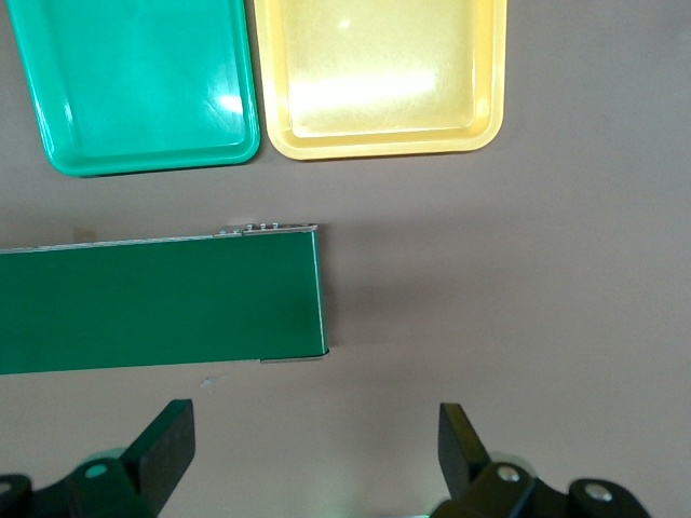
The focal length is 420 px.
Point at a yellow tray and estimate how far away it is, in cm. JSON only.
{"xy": [368, 78], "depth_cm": 48.0}
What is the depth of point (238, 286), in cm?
47.4
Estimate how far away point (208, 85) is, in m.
0.485
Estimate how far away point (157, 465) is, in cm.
12.1
